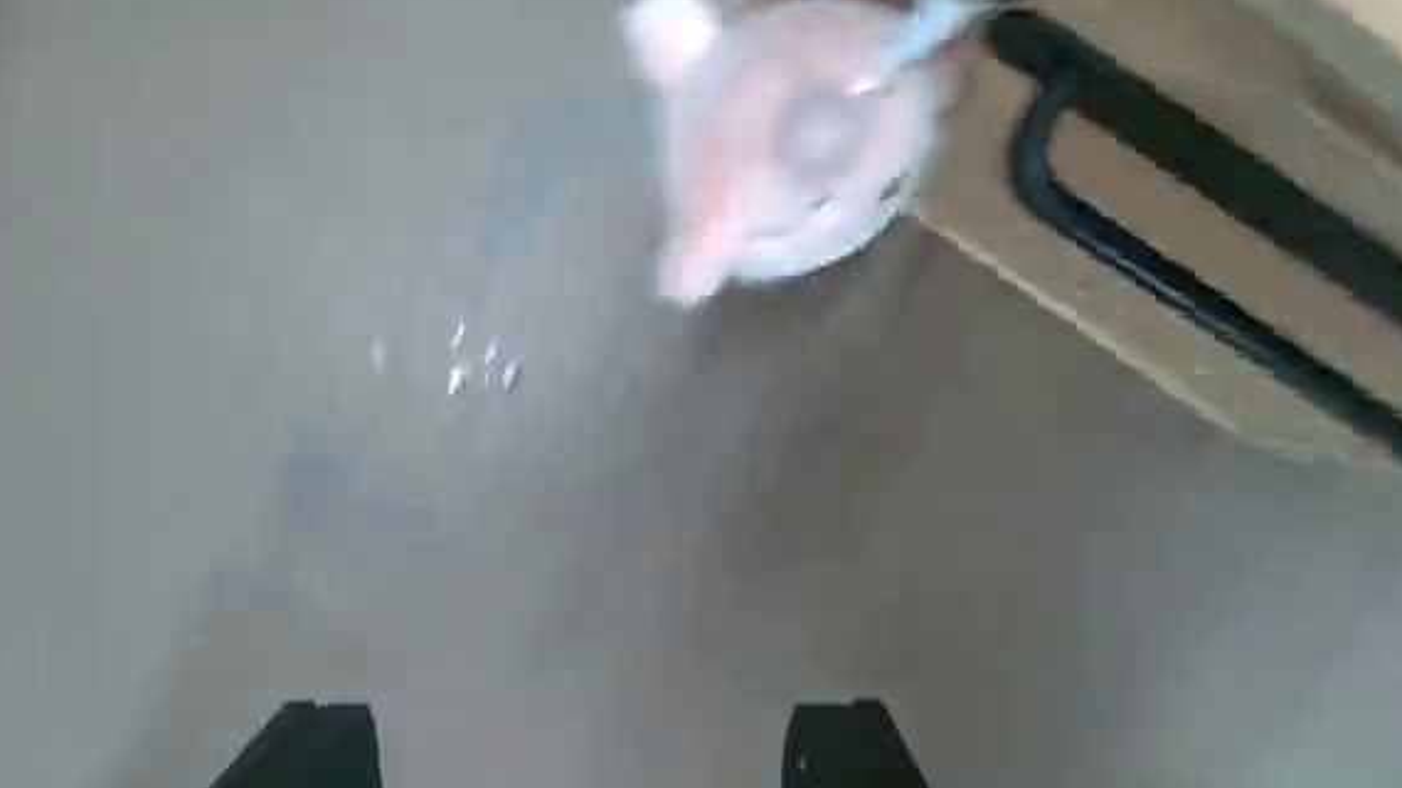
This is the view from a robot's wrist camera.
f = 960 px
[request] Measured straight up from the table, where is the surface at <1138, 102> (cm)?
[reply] roughly 26.3 cm
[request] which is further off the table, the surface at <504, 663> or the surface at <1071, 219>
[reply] the surface at <1071, 219>
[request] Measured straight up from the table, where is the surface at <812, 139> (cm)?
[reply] roughly 25.9 cm
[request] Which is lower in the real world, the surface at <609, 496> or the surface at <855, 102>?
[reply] the surface at <609, 496>
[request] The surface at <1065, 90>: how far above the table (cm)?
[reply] roughly 25.6 cm
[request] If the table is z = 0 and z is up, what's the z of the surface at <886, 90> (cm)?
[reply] roughly 26.9 cm
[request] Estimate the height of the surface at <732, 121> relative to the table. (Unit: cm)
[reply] roughly 24.4 cm
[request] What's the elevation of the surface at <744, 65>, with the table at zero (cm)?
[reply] roughly 24.4 cm
